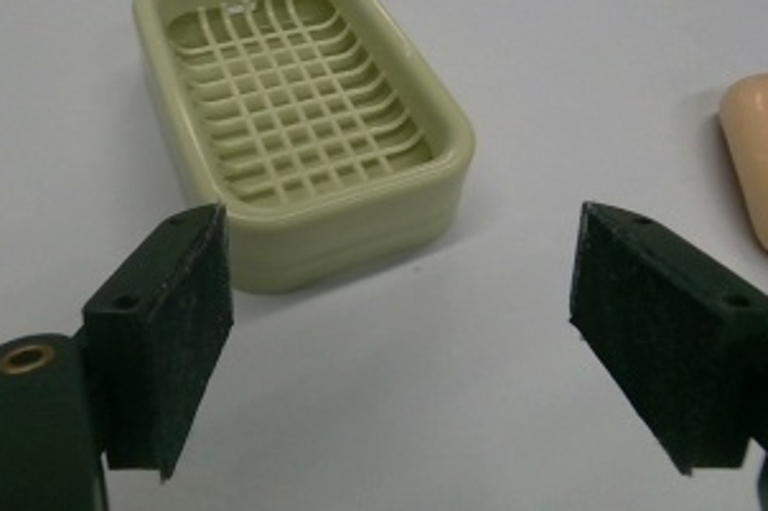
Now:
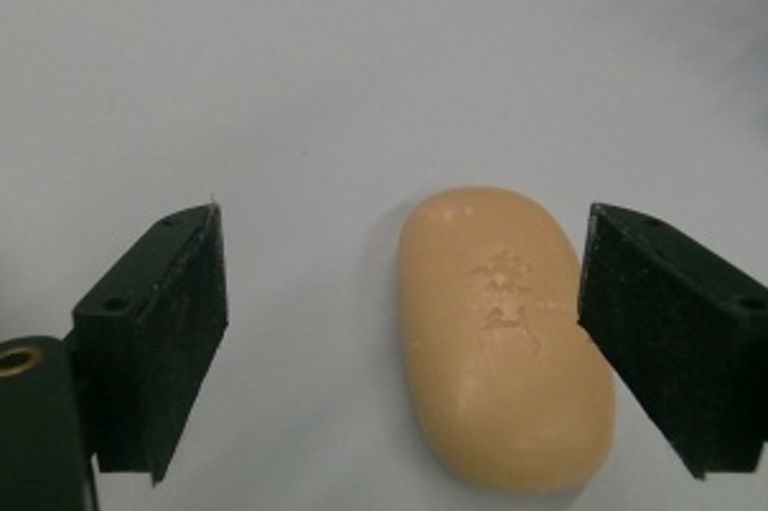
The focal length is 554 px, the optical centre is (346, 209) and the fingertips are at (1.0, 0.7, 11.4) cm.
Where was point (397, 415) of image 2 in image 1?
[726, 220]
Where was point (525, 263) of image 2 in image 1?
out of view
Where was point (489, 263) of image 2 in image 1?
out of view
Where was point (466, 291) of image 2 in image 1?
out of view
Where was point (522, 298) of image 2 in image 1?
out of view
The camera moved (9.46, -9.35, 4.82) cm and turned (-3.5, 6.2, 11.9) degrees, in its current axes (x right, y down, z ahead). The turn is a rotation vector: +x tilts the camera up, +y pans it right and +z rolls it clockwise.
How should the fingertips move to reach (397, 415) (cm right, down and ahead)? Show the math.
Same point in image 1: (726, 220)
Lens distortion: small
Without the rotation = (726, 220) rotated by (3.5, -6.2, -11.9) degrees = (637, 119)
Shift in y = 119 − 415 = -296 px
Pixels from centre = 119 − 209 = -90 px
Depth = (focal length × move down − pixels from centre × move ahead) ÷ shift = (554 × (-9.35) − (-90) × 4.82) ÷ (-296) = (-5179.9 − (-433.8)) ÷ (-296) = -4746.1 ÷ (-296) = 16.0 cm
Right of the camera = (x − centre x) × depth ÷ focal length = (397 − 346) × 16.0 ÷ 554 = 1.5 cm
Down from the camera = (y − centre y) × depth ÷ focal length = (415 − 209) × 16.0 ÷ 554 = 5.9 cm
From the fingertips = (right, down, depth) − fingertips = (1.5, 5.9, 16.0) − (1.0, 0.7, 11.4) = (0.5, 5.2, 4.6) cm
Would closing now pinch that exact spot? no
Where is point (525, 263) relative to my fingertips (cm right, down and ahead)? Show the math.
Same point in image 1: out of view, so can't triangulate
Depth ≈ 16.2 cm
Right of the camera = (x − centre x) × depth ÷ focal length = (525 − 346) × 16.2 ÷ 554 = 5.2 cm
Down from the camera = (y − centre y) × depth ÷ focal length = (263 − 209) × 16.2 ÷ 554 = 1.6 cm
From the fingertips = (right, down, depth) − fingertips = (5.2, 1.6, 16.2) − (1.0, 0.7, 11.4) = (4.2, 0.9, 4.8) cm
Would closing now pinch that exact spot? no
